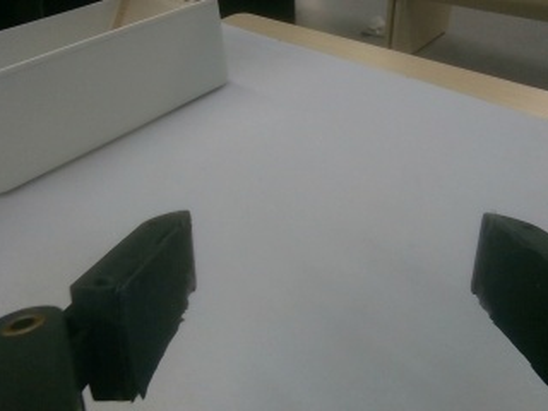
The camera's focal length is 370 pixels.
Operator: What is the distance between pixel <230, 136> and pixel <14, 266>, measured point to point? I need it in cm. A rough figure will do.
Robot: 20 cm
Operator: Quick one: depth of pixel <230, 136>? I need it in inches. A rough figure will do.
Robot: 14 in
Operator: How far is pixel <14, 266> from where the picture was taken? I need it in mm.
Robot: 276 mm
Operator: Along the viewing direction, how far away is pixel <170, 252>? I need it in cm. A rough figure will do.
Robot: 8 cm
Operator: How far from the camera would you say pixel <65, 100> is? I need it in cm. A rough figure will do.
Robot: 33 cm
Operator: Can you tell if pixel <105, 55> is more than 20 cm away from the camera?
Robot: Yep
